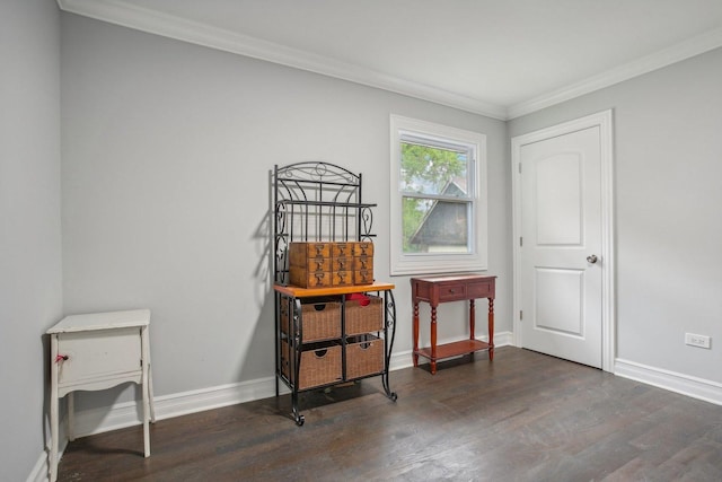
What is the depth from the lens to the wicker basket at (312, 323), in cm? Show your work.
Edges: (280, 320), (341, 320)
True size across the line of sight ~ 39.3 cm
Apparent size = 341 - 280 = 61 px
Focal length ~ 380 px
Depth = focal length * true size / apparent size = 380 * 39.3 / 61 = 244.8 cm
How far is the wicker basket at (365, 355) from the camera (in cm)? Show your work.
Edges: (365, 336), (365, 377)
True size across the line of sight ~ 28.5 cm
Apparent size = 377 - 336 = 41 px
Depth = focal length * true size / apparent size = 380 * 28.5 / 41 = 264.1 cm
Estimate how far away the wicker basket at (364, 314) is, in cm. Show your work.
Edges: (368, 296), (368, 332)
True size across the line of sight ~ 25.4 cm
Apparent size = 332 - 296 = 36 px
Depth = focal length * true size / apparent size = 380 * 25.4 / 36 = 268.1 cm
